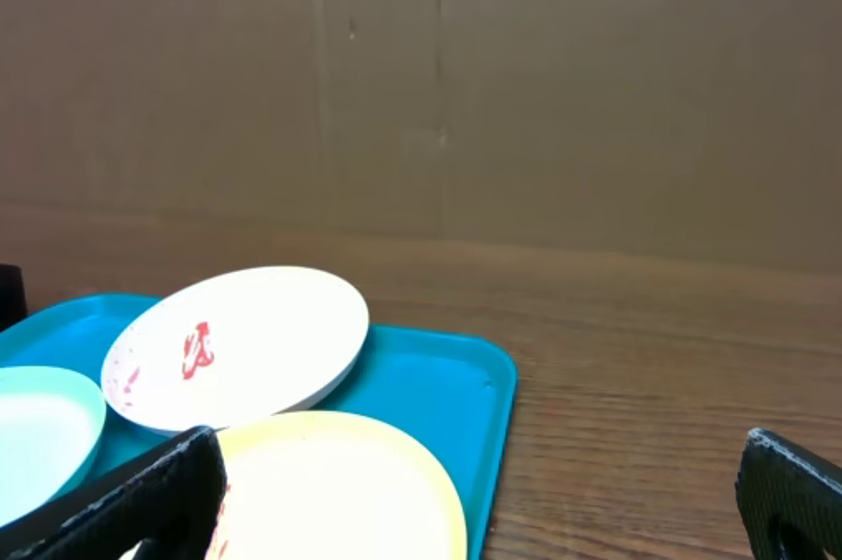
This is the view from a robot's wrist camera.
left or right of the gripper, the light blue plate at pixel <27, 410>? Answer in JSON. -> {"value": "left"}
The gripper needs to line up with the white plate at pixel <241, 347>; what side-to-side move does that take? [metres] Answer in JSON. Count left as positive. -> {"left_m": 0.185}
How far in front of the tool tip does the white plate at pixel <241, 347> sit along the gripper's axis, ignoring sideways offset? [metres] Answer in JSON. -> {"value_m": 0.277}
